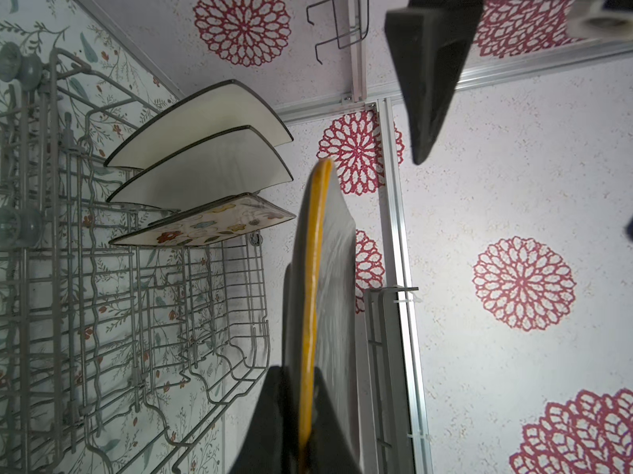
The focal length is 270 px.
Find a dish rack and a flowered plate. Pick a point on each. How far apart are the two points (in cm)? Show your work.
Dish rack: at (136, 331), depth ≈ 39.1 cm
Flowered plate: at (239, 208), depth ≈ 35.9 cm
Gap in the image plane ≈ 23.0 cm
Depth gap = 39.1 - 35.9 = 3.2 cm
Distance = √(gap in the image plane² + depth gap²) = √(23.0² + 3.2²) = 23.2 cm
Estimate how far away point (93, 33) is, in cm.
37.0
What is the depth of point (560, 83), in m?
0.566
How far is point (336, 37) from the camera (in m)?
0.477
